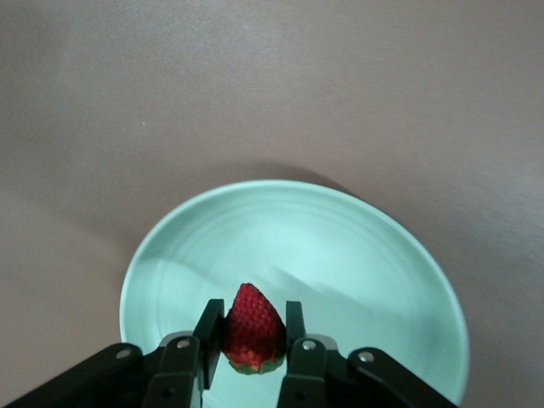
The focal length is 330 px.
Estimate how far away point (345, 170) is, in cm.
18.3
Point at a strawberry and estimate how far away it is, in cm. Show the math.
Pixel: (252, 327)
Edge pixels: (251, 374), (260, 292)
Size in pixels = sqrt((260 - 251)^2 + (374 - 292)^2) = 82 px
Actual size: about 3.4 cm
Depth = focal length * actual size / size in pixels = 330 * 3.4 / 82 = 13.7 cm
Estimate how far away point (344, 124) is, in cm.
17.7
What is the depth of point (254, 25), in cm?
17.3
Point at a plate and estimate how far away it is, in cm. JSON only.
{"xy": [170, 246], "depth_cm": 19.4}
